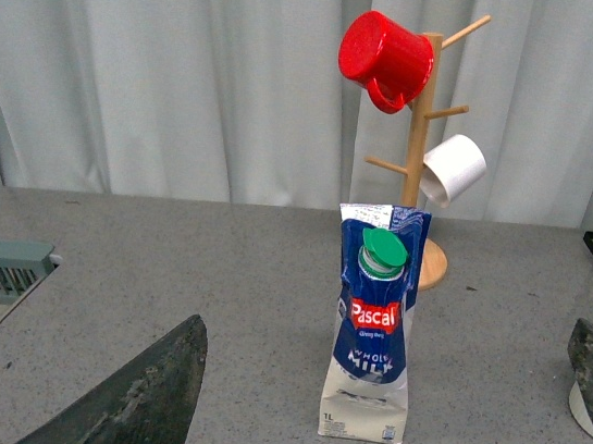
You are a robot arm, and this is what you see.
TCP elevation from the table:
27.2 cm
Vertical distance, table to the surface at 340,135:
12.7 cm
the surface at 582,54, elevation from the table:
26.3 cm
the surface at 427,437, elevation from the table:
0.0 cm
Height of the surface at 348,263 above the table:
18.1 cm
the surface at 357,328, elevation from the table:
14.9 cm
